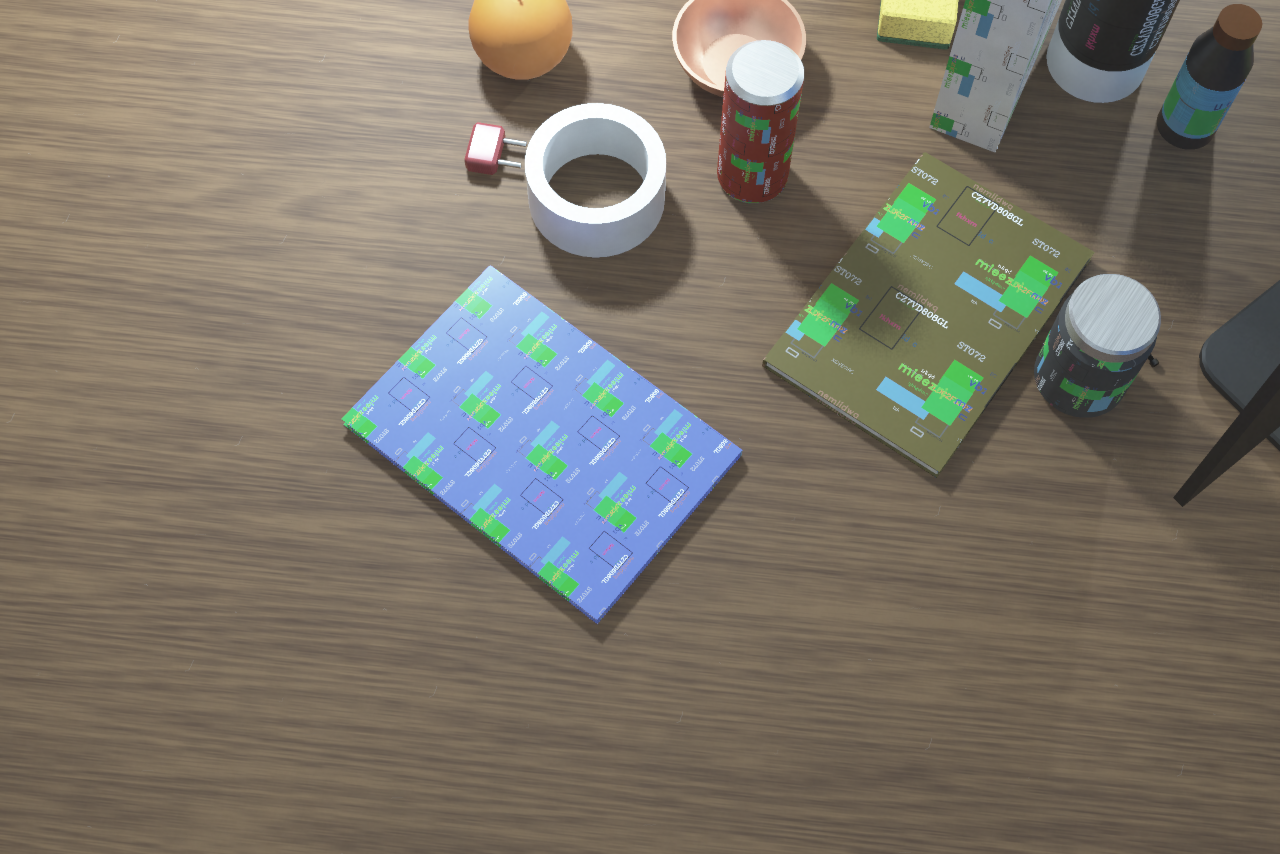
What is the true 3D distance from the book at x=543, y=442 to the can at x=759, y=120? Answer in a sentence.

The direct distance between the book at x=543, y=442 and the can at x=759, y=120 works out to 26.4cm.

distance from camera to point x=971, y=299? Answer in a sentence.

Point x=971, y=299 has a depth from the camera of 122.2cm.

What's the depth to the can at x=759, y=120? Answer in a sentence.

The range from the camera to the can at x=759, y=120 is 116.3cm.

Pick the farther one: point x=1142, y=163 or the jar at x=1097, y=345. Answer in a sentence.

Checking point x=1142, y=163 against the jar at x=1097, y=345, the farther from the camera turns out to be point x=1142, y=163.

Range to the book at x=543, y=442? Answer in a sentence.

The book at x=543, y=442 sits 117.7cm from the camera.

What is the distance between the camera and point x=372, y=393? Answer in a sentence.

Point x=372, y=393 is at a depth of 119.1cm.

the depth at point x=689, y=829? Answer in a sentence.

Looking through the camera, point x=689, y=829 is about 108.1cm away.

